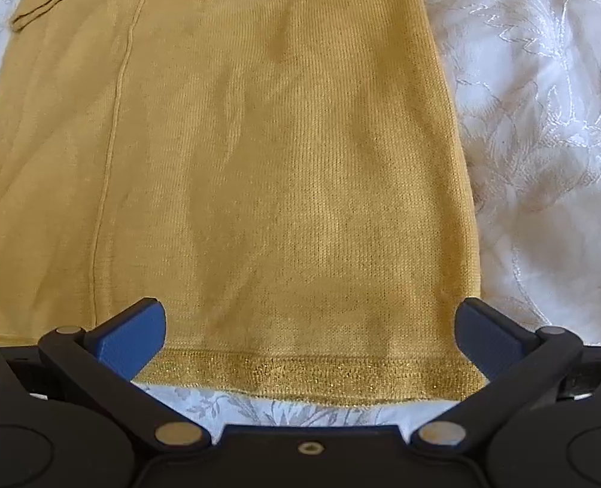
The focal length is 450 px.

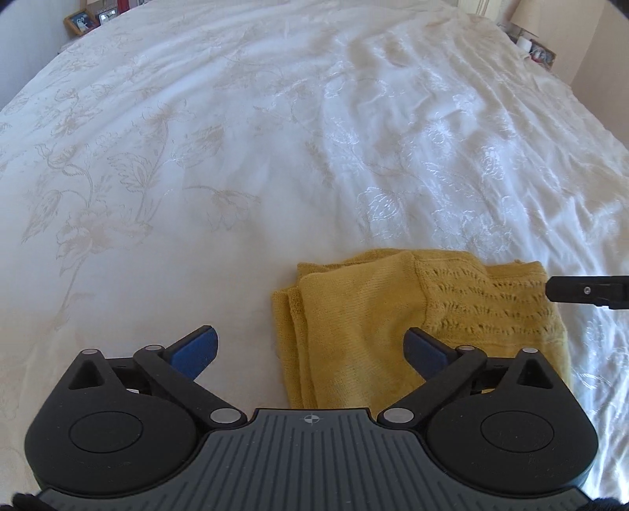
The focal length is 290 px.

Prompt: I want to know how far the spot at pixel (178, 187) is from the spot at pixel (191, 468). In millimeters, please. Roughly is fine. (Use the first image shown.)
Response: 181

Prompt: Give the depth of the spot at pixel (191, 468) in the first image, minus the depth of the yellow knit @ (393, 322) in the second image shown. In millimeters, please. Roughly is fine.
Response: -111

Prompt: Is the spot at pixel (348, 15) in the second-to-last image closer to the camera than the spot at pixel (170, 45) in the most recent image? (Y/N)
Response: Y

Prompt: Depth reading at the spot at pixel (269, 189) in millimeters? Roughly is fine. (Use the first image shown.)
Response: 196

